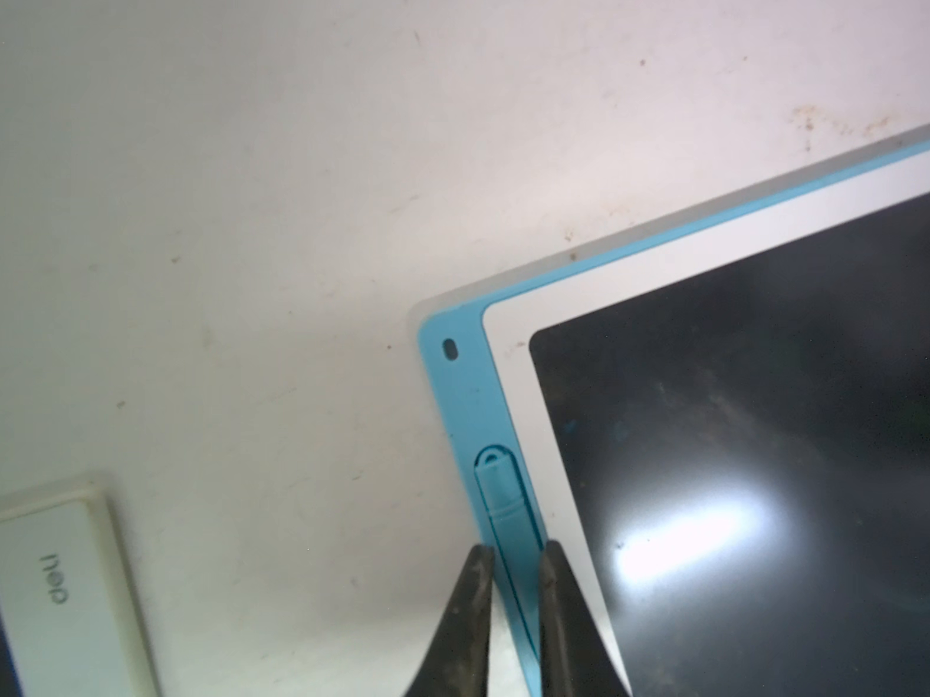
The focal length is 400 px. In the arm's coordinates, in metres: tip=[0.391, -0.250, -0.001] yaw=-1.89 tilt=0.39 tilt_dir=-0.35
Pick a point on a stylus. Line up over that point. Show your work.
Stylus: pixel (500, 485)
Where the gripper would land: (517, 562)
Gap right in the image: about -0.003 m
Gap up in the image: about 0.022 m
Image right, in the arm's axes = (cos(yaw), sin(yaw)) = (cos(-1.89), sin(-1.89)) = (-0.314, -0.949)
Image up, in the arm's axes = (-sin(yaw), cos(yaw)) = (0.949, -0.314)
Move = gap right * image right + gap up * image up = -0.003 * (-0.314, -0.949) + 0.022 * (0.949, -0.314) = (0.022, -0.004) m
New position = tip + move = (0.391, -0.250) + (0.022, -0.004) = (0.413, -0.254) m
Length of the move = sqrt(0.022^2 + (-0.004)^2) = 0.022 m
Lined up to begin with (within 0.02 m)? 0.022 >= 0.02, so no
